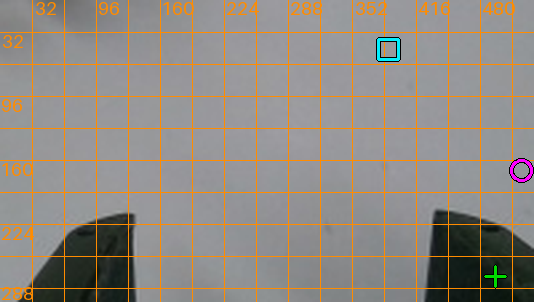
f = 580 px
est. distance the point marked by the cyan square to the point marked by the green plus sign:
13 cm
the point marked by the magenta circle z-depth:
17 cm
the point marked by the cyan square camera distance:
19 cm
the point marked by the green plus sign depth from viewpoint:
8 cm
